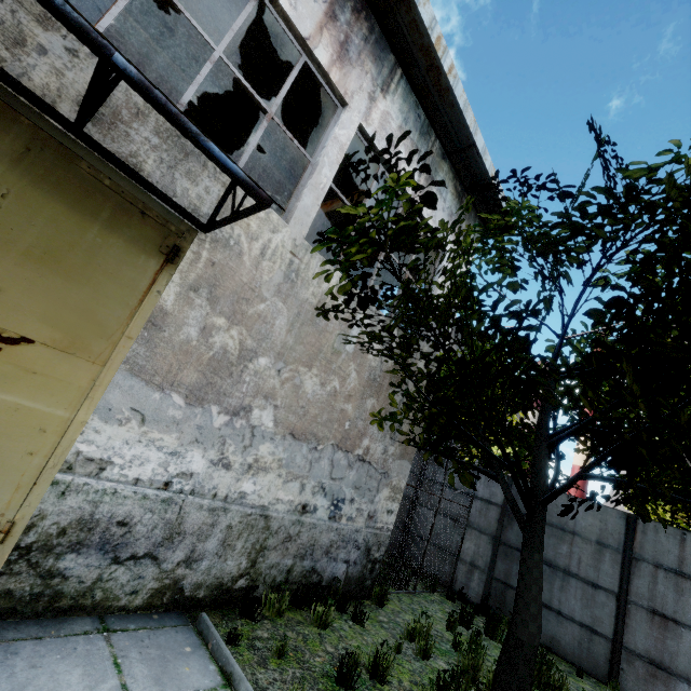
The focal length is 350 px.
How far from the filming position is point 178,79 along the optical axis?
942 centimetres

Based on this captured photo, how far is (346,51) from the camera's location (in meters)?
5.92

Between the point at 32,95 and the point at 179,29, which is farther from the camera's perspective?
the point at 179,29

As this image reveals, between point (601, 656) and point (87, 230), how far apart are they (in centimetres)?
1263

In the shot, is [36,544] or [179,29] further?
[179,29]

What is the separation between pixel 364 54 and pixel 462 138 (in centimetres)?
294

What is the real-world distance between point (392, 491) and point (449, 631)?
9.91ft

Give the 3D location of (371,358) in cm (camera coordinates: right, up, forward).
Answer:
(53, -27, 686)

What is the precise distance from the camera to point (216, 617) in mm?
4625

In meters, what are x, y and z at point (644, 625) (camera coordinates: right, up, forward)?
(6.64, -6.23, 7.68)

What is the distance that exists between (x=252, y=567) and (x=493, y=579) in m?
7.94

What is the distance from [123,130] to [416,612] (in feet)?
32.4

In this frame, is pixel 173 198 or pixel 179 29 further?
pixel 179 29

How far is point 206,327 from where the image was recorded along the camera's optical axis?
449 cm

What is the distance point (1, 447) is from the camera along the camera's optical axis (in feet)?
10.4

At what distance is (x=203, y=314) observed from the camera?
14.6ft

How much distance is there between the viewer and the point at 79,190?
3.47 m

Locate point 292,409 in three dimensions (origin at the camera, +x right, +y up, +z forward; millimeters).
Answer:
(-856, -1029, 5535)

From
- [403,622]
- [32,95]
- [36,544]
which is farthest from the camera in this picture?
[403,622]

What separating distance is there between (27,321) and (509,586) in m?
11.9

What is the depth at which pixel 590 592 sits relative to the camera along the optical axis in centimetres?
844

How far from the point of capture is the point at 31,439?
3.32 m

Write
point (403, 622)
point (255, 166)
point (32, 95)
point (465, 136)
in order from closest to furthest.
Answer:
point (32, 95) → point (403, 622) → point (465, 136) → point (255, 166)
